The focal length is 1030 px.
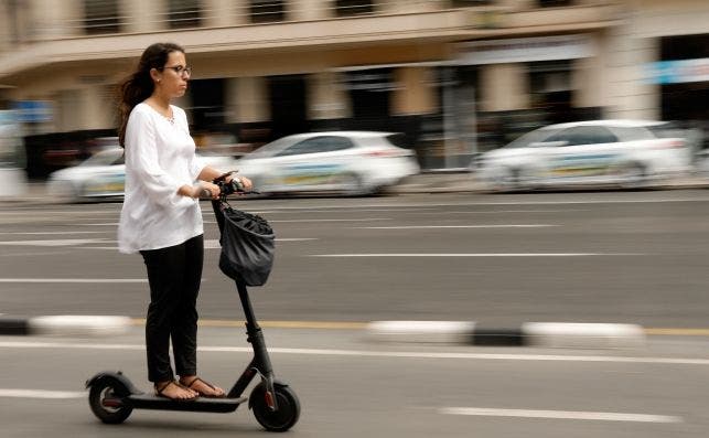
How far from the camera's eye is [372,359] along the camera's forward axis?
19.8 ft

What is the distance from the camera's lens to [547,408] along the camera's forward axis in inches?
193

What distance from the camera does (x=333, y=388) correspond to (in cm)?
539

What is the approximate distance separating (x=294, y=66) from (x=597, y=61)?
8.50 m

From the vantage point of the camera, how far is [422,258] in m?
10.5

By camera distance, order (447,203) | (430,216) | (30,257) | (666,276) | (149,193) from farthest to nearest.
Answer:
(447,203)
(430,216)
(30,257)
(666,276)
(149,193)

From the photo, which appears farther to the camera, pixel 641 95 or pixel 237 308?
pixel 641 95

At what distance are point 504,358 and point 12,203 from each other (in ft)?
67.8

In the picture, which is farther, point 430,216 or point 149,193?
point 430,216

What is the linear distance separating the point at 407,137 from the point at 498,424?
22.3 m

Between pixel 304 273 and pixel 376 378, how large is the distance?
4.31m

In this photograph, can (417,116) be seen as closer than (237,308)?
No

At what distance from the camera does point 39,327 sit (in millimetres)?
7125

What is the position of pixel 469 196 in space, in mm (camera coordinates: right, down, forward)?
(2229, -429, 20016)

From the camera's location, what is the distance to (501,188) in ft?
67.1

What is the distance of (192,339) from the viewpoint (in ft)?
15.6

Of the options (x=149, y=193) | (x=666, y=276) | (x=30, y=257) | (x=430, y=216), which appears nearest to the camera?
(x=149, y=193)

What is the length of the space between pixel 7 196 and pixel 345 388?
2212cm

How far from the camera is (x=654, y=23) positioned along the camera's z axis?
25.8m

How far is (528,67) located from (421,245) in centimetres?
1658

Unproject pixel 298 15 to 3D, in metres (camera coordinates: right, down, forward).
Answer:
(-1.59, -5.72, 29.03)

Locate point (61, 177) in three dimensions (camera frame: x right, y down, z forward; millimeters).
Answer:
(-6586, -941, 23125)

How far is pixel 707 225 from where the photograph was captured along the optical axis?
41.2 ft
